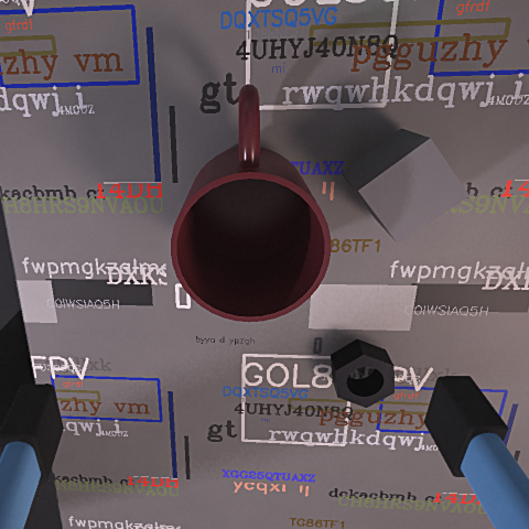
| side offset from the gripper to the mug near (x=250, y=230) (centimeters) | right 2.4 |
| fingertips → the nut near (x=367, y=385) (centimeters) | 25.1 |
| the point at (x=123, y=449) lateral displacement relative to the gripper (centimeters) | left 7.2 |
